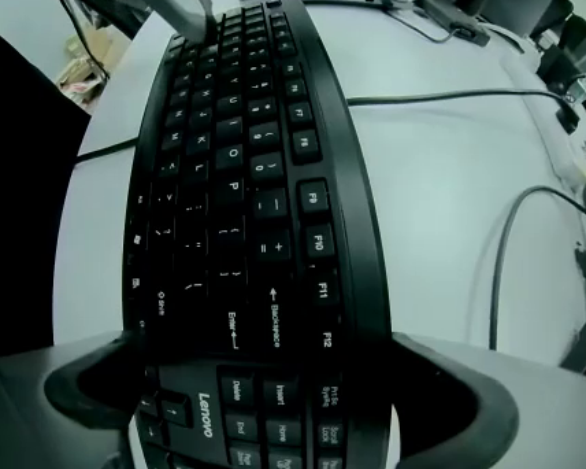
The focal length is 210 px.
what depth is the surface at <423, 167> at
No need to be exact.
14 cm
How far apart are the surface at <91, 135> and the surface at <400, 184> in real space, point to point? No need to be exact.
29 cm
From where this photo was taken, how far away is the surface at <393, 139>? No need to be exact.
15 cm
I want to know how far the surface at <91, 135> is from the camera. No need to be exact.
14 cm
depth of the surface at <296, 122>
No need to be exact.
11 cm
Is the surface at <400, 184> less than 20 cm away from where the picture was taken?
yes
